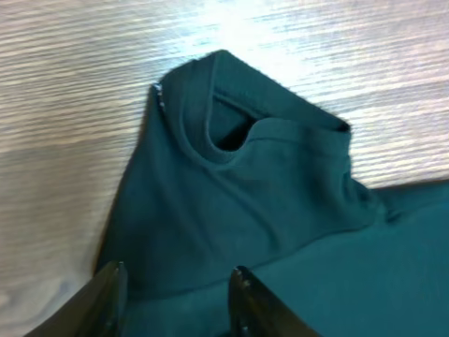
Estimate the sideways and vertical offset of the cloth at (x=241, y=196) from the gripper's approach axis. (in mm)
right by 41 millimeters / down by 30 millimeters

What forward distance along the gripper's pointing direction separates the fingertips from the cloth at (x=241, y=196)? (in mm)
99 millimeters

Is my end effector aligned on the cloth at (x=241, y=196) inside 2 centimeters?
no

